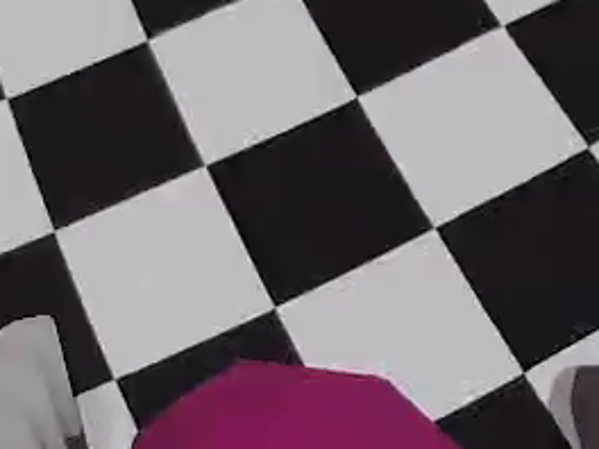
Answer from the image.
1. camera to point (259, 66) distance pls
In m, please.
0.152 meters
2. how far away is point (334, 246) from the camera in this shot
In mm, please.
139 millimeters
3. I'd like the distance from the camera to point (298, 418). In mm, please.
99 millimeters
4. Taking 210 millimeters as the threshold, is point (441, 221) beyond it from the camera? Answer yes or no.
no
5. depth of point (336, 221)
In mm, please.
141 millimeters
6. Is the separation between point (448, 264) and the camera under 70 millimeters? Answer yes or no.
no
